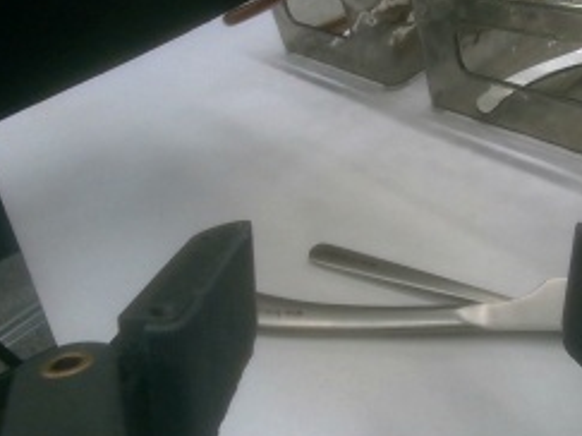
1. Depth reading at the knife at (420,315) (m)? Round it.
0.20 metres
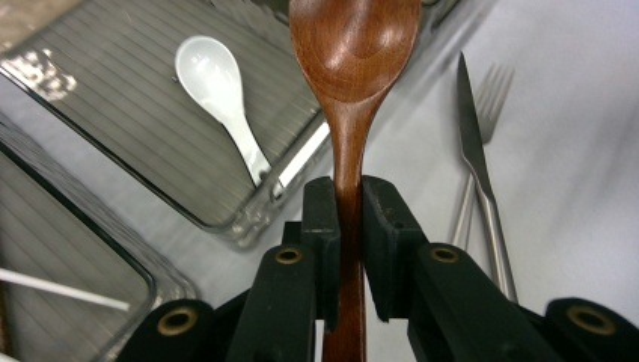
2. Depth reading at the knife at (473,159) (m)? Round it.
0.24 metres
